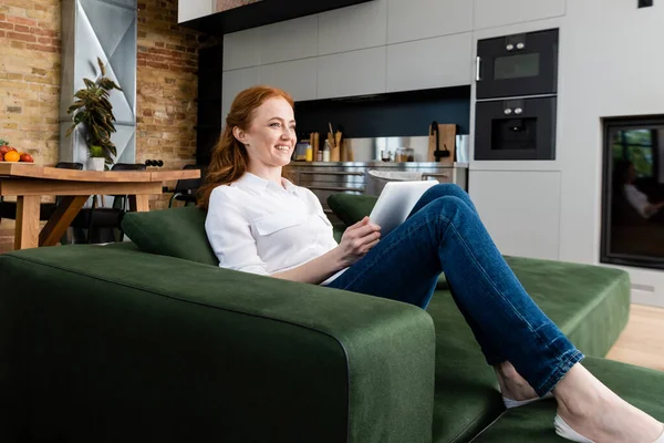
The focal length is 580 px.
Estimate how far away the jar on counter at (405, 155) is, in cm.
523.0
